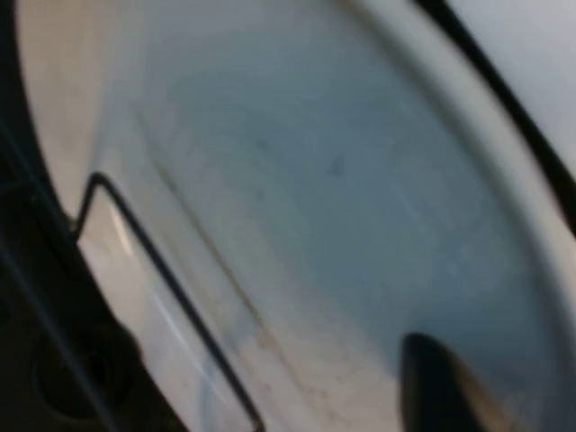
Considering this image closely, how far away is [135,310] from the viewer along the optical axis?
9.04 inches

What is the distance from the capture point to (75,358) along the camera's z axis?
0.231 metres

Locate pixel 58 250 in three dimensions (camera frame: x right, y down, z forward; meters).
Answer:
(-0.097, 0.013, 0.241)

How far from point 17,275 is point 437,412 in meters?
0.200

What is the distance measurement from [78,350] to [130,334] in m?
0.022

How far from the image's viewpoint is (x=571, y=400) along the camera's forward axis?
10.7cm

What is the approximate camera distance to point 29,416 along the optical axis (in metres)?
0.219

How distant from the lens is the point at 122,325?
0.792 feet

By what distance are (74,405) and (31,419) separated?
0.017 meters

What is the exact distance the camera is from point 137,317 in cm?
23.0

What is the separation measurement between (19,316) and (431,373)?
0.622 ft

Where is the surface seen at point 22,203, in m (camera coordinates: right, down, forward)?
(-0.113, -0.008, 0.241)

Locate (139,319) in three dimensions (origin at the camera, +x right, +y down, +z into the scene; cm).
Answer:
(-5.9, 4.1, 23.0)

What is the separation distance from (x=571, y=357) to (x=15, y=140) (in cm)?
23.5

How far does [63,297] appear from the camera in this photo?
236 mm

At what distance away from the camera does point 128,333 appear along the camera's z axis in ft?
0.792

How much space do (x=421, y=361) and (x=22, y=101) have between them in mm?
227

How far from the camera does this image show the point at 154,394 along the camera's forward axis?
0.239 meters
